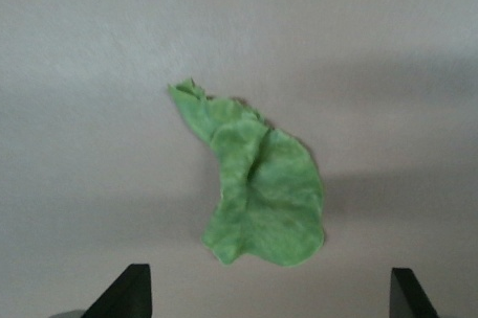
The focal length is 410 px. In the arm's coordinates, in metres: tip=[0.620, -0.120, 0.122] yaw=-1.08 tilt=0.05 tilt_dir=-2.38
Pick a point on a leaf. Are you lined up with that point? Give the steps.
Leaf: at (262, 188)
Spot straight below the gripper: (279, 203)
Offset right in the image ≈ -0.011 m
Offset up in the image ≈ 0.011 m
Image right, in the arm's axes = (cos(yaw), sin(yaw)) = (cos(-1.08), sin(-1.08)) = (0.471, -0.882)
Image up, in the arm's axes = (-sin(yaw), cos(yaw)) = (0.882, 0.471)
Move = offset right × image right + offset up × image up = -0.011 × (0.471, -0.882) + 0.011 × (0.882, 0.471) = (0.005, 0.015) m
Goal = tip + move = (0.620, -0.120) + (0.005, 0.015) = (0.625, -0.105) m
Distance to move = √(0.005² + 0.015²) = 0.016 m
Lined up (within 0.02 m)? 0.016 < 0.02, so yes
